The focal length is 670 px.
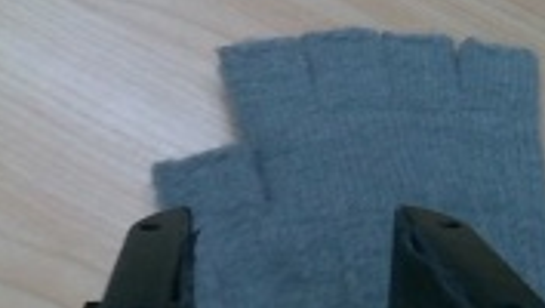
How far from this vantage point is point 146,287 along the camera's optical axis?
0.254ft

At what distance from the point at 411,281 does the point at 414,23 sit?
0.481 ft

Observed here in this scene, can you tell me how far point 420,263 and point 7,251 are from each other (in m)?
0.131

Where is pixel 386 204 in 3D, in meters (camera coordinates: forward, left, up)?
(0.183, -0.031, -0.014)

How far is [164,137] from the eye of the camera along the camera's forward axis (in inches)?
7.83

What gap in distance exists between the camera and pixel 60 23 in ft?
0.715

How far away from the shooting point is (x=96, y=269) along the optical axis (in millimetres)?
178

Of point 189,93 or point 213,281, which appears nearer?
point 213,281

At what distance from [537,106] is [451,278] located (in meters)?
0.143

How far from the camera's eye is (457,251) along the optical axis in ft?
0.281

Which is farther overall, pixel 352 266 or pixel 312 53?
pixel 312 53

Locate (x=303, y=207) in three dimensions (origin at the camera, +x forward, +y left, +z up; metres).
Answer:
(0.181, -0.008, -0.015)

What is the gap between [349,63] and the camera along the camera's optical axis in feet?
0.679

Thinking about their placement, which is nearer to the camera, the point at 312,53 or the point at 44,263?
the point at 44,263

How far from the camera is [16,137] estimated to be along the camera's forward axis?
0.197 metres

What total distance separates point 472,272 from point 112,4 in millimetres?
173

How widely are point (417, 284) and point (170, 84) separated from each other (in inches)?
5.33

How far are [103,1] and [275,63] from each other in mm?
63

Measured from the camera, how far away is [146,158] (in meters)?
0.195

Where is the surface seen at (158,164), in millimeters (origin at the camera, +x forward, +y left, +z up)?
(192, 33, -3)

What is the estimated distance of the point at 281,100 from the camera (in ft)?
0.658
